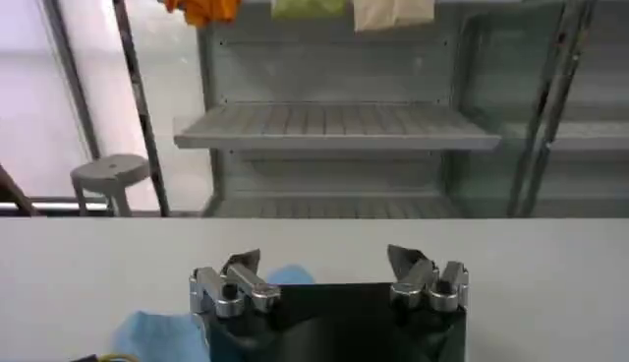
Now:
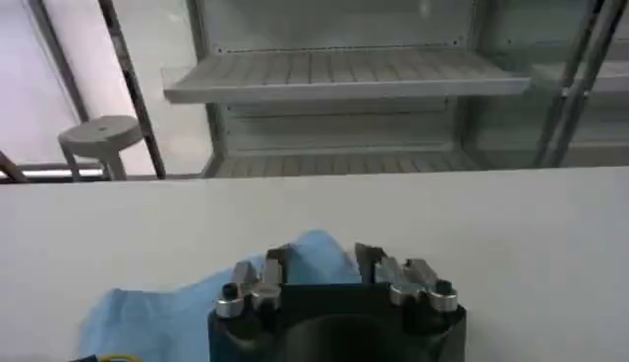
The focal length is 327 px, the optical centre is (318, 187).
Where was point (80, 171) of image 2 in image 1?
[87, 205]
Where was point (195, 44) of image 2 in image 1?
[204, 95]
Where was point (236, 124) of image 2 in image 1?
[236, 167]
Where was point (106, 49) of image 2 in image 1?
[123, 95]
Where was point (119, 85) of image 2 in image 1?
[133, 127]
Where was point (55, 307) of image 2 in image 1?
[86, 312]
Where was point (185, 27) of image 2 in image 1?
[197, 80]
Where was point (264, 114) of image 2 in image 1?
[264, 158]
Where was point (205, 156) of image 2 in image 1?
[207, 195]
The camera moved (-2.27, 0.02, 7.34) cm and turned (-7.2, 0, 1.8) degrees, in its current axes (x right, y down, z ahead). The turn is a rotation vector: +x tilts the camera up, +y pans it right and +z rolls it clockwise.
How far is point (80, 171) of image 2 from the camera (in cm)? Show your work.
In image 1: (87, 205)
Lens distortion: small
Corrected for the turn = (87, 205) rotated by (7.2, 0, -1.8) degrees = (87, 171)
Disparity in x = 87 - 80 = 7 px, too small to triangulate
Depth by eye ≈ 134.8 cm
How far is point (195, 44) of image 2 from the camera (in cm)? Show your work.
In image 1: (204, 95)
Lens distortion: small
Corrected for the turn = (204, 95) rotated by (7.2, 0, -1.8) degrees = (195, 53)
Disparity in y = 53 - 44 = 9 px, too small to triangulate
Depth by eye ≈ 106.3 cm
